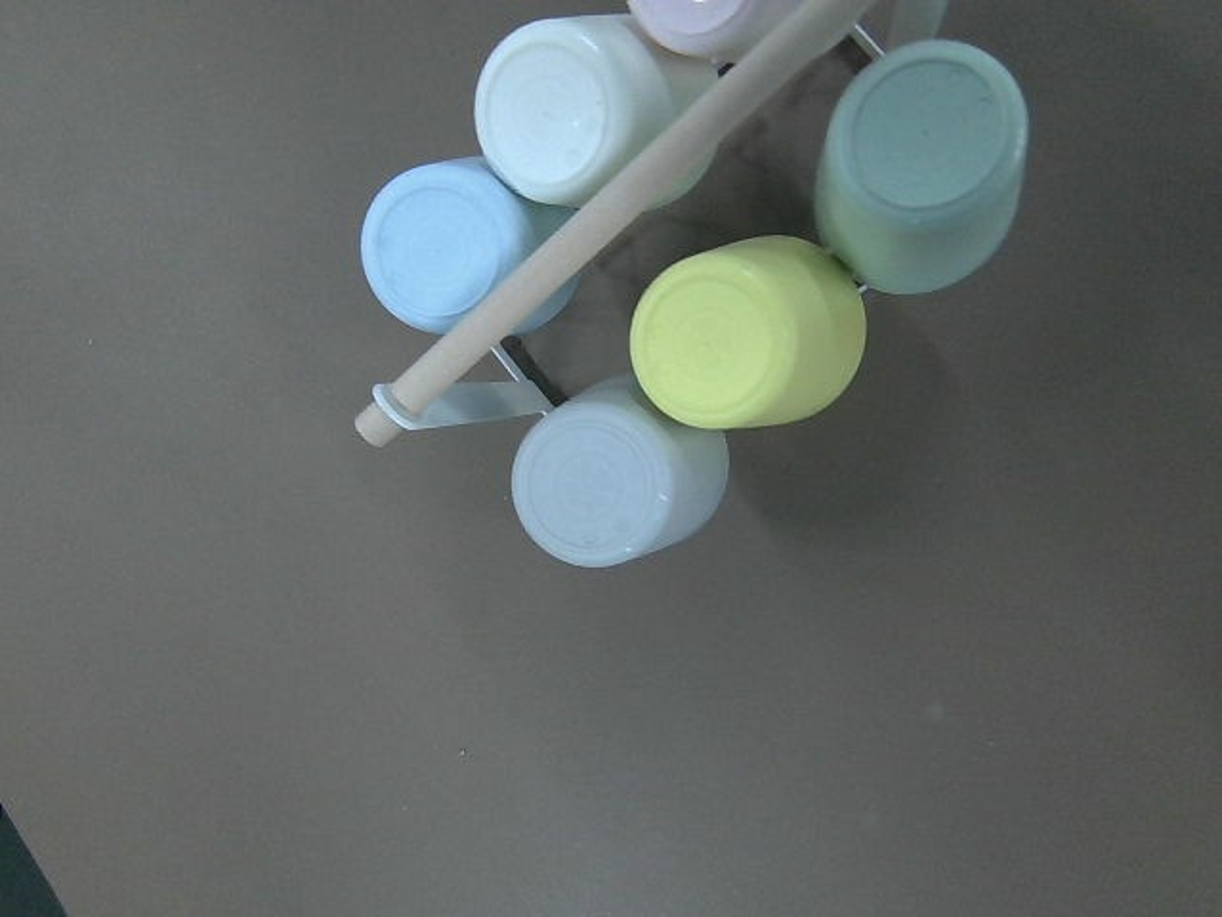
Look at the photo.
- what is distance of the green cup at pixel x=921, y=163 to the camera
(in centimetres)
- 26.2 cm
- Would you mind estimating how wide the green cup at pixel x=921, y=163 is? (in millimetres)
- 60 mm
